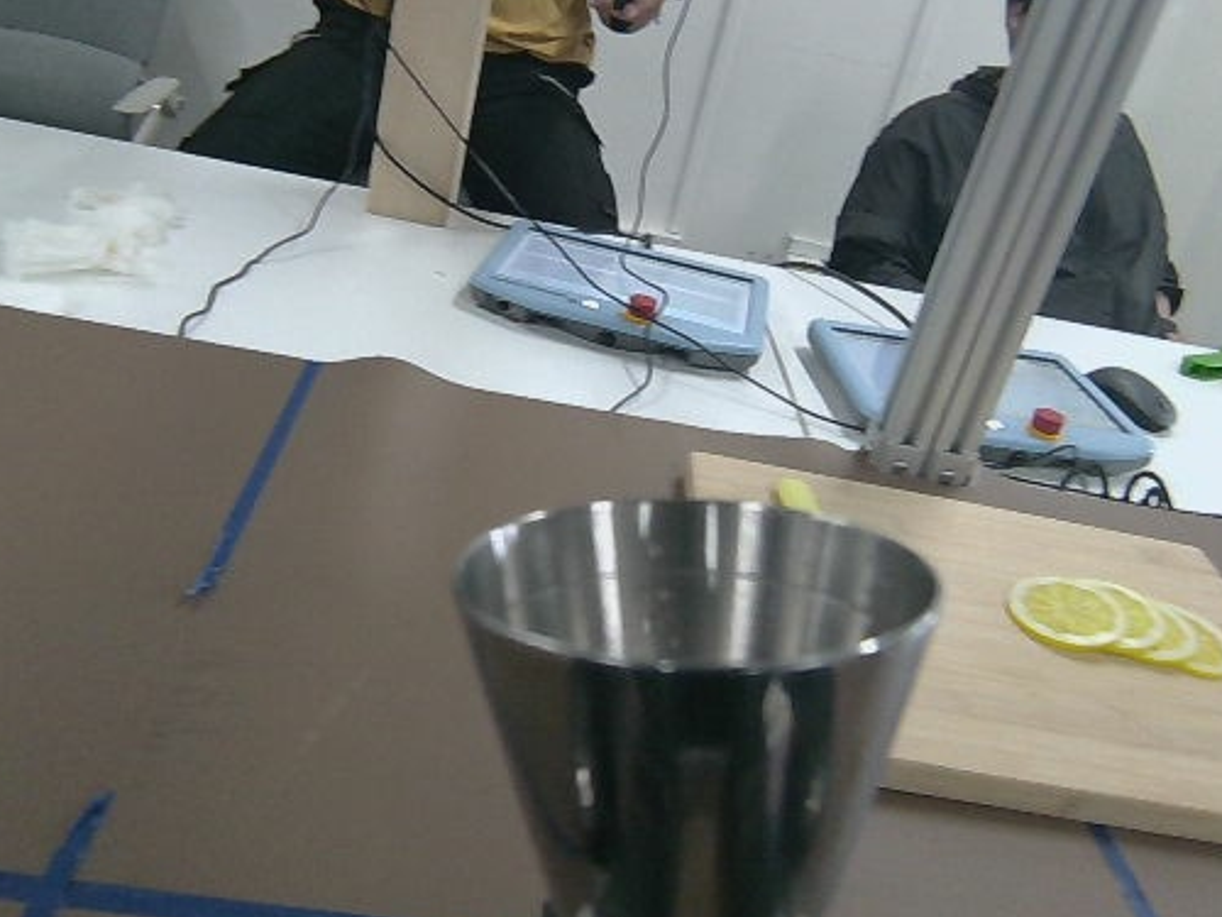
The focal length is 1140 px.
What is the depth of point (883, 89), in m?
2.588
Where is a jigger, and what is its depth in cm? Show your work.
Pixel: (648, 715)
Endpoints: (494, 718), (898, 718)
Apparent span = 898 - 494 = 404 px
Physical span ≈ 7.6 cm
Distance from the camera = focal length × physical span / apparent span = 1140 × 7.6 / 404 = 21.4 cm
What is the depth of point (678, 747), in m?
0.196
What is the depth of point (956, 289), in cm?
68.3
